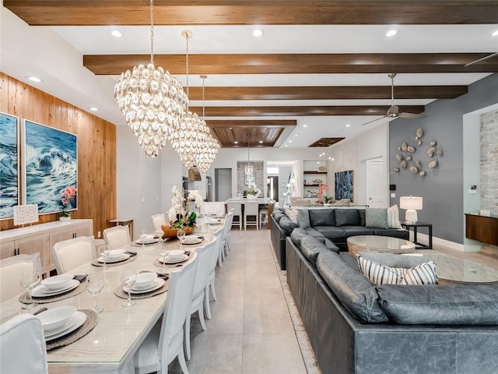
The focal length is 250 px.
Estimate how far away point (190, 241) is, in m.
2.828
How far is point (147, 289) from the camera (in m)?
1.599
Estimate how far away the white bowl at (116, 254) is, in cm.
225.1
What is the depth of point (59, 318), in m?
1.195
